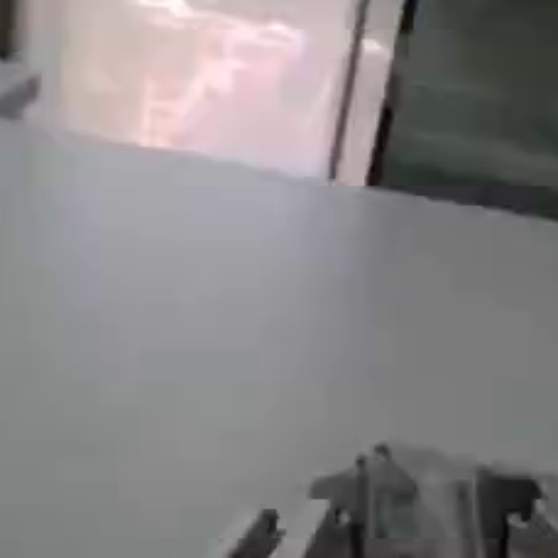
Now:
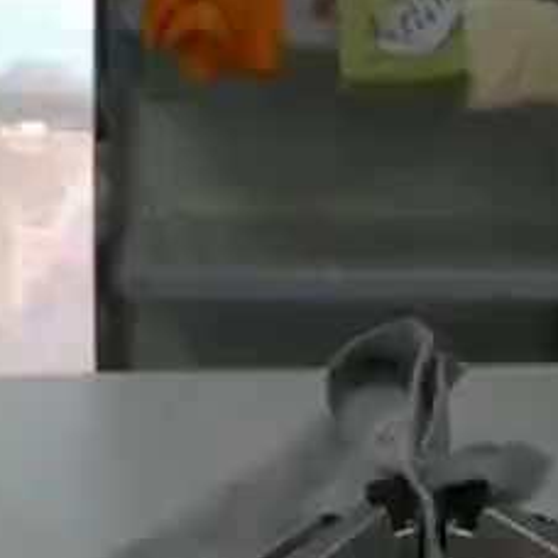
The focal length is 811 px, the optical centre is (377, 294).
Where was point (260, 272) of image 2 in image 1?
[515, 155]
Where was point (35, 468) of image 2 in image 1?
[474, 270]
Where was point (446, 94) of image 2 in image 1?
out of view
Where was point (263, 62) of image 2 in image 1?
out of view
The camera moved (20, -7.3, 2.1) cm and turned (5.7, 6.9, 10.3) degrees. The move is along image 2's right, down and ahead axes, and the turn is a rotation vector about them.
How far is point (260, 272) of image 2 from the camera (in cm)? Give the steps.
In image 1: (515, 155)
Lens distortion: small
With the camera's turn undone = (515, 155) rotated by (-5.7, -6.9, -10.3) degrees = (396, 225)
Shift in x = 396 - 260 = 136 px
Pixels from centre = 396 - 377 = 19 px
Depth = (focal length * move right - pixels from centre * move ahead) / shift = (811 * 20 - 19 * 2.1) / 136 = (16220 - 39.9) / 136 = 16180.1 / 136 = 119.0 cm
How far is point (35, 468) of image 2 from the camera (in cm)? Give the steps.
In image 1: (474, 270)
Lens distortion: small
With the camera's turn undone = (474, 270) rotated by (-5.7, -6.9, -10.3) degrees = (378, 342)
Shift in x = 378 - 35 = 343 px
Pixels from centre = 378 - 377 = 1 px
Depth = (focal length * move right - pixels from centre * move ahead) / shift = (811 * 20 - 1 * 2.1) / 343 = (16220 - 2.1) / 343 = 16217.9 / 343 = 47.3 cm
